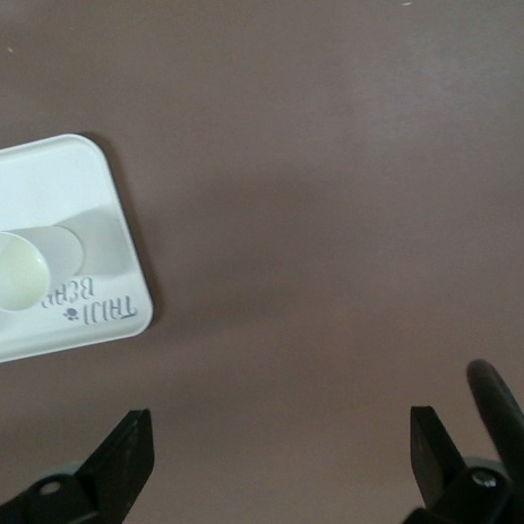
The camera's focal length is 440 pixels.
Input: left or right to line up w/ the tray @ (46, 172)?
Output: Left!
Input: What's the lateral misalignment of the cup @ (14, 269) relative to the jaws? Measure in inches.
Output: My estimate is 10.9 inches to the left.
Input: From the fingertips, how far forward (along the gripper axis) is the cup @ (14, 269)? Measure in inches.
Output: That'd be 10.6 inches.
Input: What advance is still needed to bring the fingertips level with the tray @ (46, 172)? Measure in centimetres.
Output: Approximately 30.0 centimetres.
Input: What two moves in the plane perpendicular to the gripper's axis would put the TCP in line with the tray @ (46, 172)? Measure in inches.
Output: Move 10.1 inches to the left and 4.3 inches up.
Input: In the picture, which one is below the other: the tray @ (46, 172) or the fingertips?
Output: The fingertips appear below the tray @ (46, 172) in the picture.
